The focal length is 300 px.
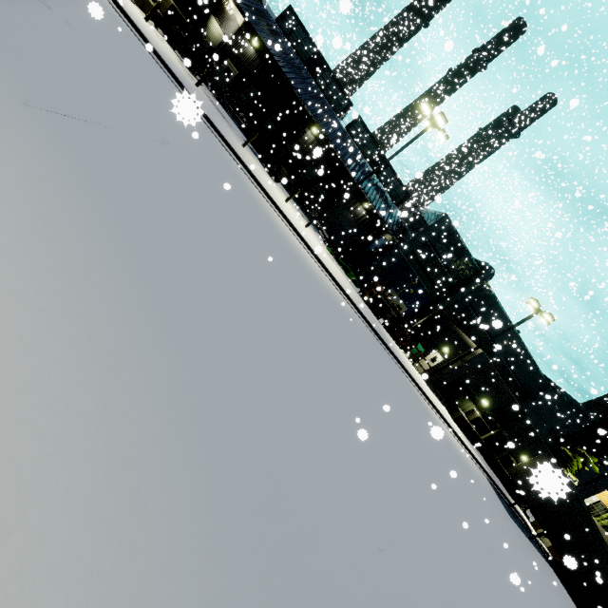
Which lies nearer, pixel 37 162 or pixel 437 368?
pixel 37 162

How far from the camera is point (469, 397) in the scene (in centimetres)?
2536

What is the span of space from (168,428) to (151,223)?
300 cm

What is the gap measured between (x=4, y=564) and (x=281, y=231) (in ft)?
41.1

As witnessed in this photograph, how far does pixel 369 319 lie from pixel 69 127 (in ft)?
51.7

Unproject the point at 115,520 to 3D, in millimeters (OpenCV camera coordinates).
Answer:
(-1138, 1304, 1834)

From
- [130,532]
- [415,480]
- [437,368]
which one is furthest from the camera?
[437,368]

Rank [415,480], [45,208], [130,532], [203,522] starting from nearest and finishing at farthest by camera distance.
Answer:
[130,532]
[203,522]
[45,208]
[415,480]

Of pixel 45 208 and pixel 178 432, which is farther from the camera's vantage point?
pixel 45 208

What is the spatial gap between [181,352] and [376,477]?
14.2 ft

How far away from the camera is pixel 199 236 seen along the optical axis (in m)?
5.48

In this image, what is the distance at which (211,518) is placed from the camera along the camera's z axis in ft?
7.72

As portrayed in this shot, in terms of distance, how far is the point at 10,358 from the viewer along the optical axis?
6.18 ft

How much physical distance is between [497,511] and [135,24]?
93.3 feet

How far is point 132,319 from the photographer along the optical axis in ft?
9.55

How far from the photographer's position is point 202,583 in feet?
6.63

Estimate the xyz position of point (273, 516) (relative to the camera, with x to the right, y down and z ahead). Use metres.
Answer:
(-0.29, 2.01, 2.88)

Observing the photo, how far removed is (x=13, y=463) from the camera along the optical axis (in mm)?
1614

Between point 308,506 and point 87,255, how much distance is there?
3492 millimetres

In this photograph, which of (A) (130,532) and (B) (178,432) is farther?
(B) (178,432)

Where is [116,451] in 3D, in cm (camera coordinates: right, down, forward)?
(-128, 101, 207)

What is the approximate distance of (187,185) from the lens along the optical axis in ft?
21.6

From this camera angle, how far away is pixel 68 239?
9.36ft
